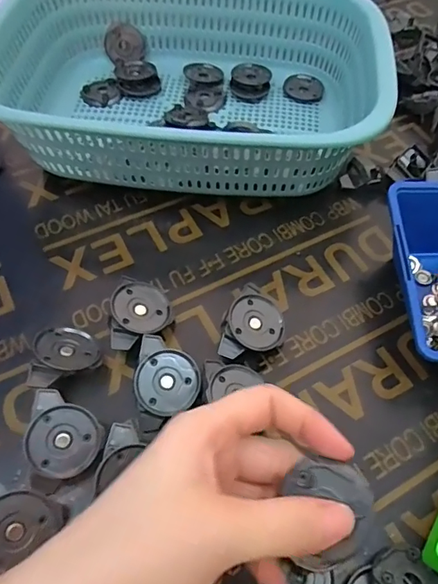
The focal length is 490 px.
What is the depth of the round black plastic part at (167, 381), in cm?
32.1
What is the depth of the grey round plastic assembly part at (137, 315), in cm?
35.5
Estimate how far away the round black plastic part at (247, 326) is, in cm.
35.2
